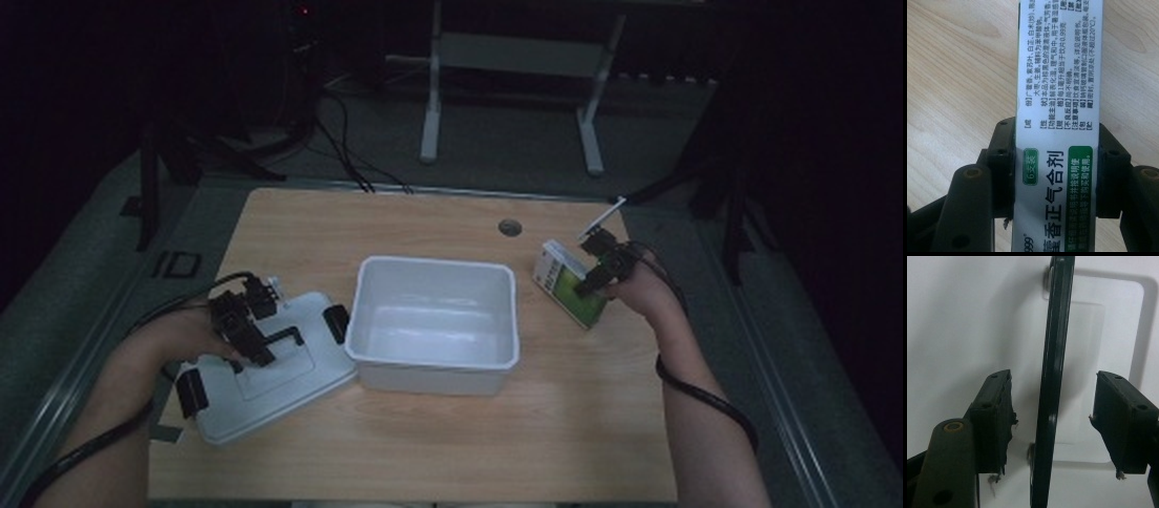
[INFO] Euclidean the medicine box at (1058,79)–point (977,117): 10.5 centimeters.
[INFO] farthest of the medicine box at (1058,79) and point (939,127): Point (939,127).
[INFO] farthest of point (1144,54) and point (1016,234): Point (1144,54).
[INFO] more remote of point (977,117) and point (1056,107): Point (977,117).
